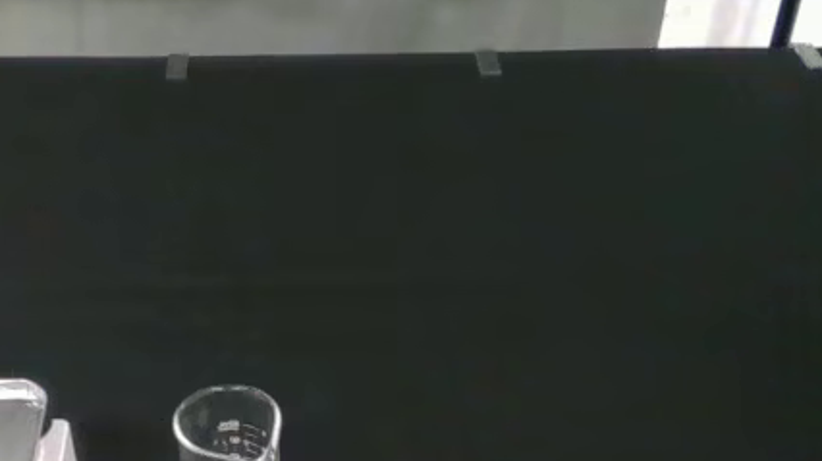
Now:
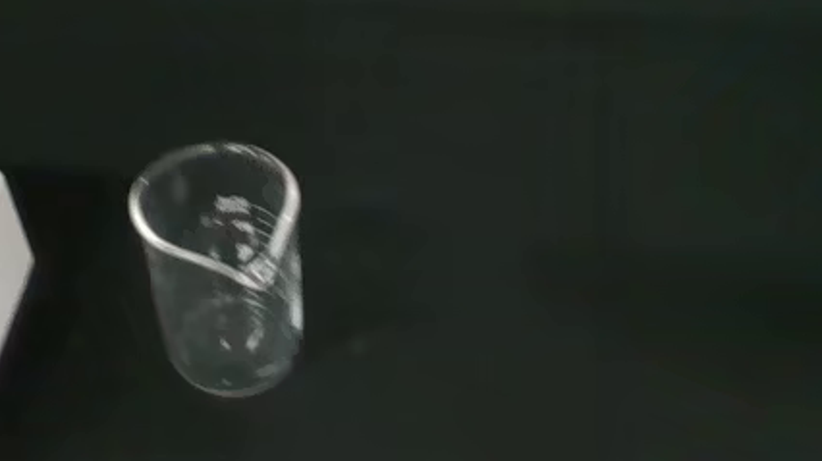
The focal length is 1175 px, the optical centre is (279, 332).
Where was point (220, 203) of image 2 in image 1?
[221, 426]
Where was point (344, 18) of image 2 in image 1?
[260, 299]
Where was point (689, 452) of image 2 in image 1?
out of view
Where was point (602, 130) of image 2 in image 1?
[448, 359]
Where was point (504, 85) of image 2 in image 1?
[378, 335]
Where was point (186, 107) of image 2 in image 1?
[162, 369]
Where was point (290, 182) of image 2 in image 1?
[274, 404]
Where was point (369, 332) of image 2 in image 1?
out of view
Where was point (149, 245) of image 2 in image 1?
[187, 452]
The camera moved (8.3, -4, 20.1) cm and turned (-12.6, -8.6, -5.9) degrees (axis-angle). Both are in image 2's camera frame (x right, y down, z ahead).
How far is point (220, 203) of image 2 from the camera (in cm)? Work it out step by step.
Same point in image 1: (221, 426)
Lens distortion: small
Corrected for the turn = (221, 426) rotated by (12.6, 8.6, 5.9) degrees = (402, 169)
Parallax in x = 402 - 220 = 182 px
Pixels from centre = 402 - 279 = 123 px
Depth = (focal length · move right - pixels from centre · move ahead) / parallax = (1175 · 8.3 - 123 · 20.1) / 182 = (9752.5 - 2472.3) / 182 = 7280.2 / 182 = 40.0 cm
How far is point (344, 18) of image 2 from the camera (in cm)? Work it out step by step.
Same point in image 1: (260, 299)
Lens distortion: small
Corrected for the turn = (260, 299) rotated by (12.6, 8.6, 5.9) degrees = (457, 40)
Parallax in x = 457 - 344 = 113 px
Pixels from centre = 457 - 279 = 178 px
Depth = (focal length · move right - pixels from centre · move ahead) / parallax = (1175 · 8.3 - 178 · 20.1) / 113 = (9752.5 - 3577.8) / 113 = 6174.7 / 113 = 54.6 cm
